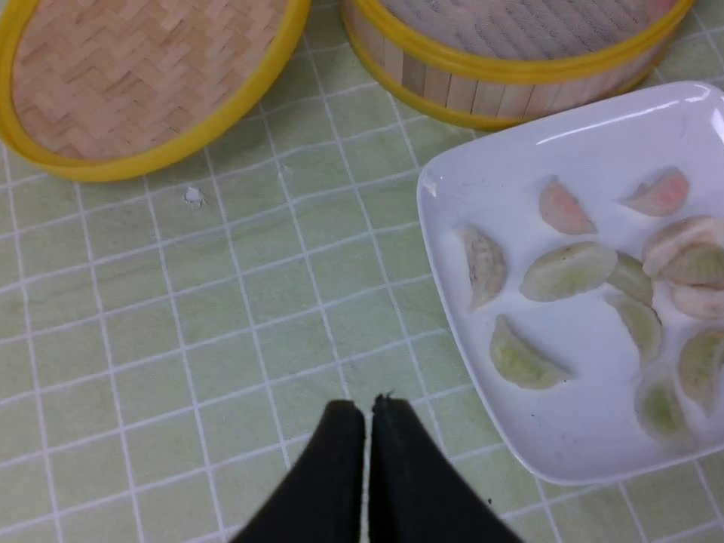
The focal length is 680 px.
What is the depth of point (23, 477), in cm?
42.4
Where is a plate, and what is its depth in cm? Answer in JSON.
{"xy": [605, 144], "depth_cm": 47.6}
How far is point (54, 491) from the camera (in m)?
0.421
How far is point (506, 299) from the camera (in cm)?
44.2
